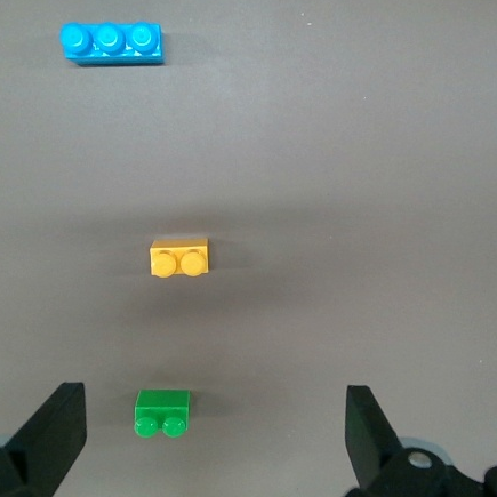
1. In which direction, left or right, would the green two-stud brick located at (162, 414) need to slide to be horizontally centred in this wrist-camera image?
right
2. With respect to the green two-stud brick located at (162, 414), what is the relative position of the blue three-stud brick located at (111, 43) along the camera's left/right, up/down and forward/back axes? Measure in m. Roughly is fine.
left 0.03 metres, up 0.40 metres, back 0.10 metres
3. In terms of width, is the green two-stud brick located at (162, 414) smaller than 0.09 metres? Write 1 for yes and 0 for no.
1
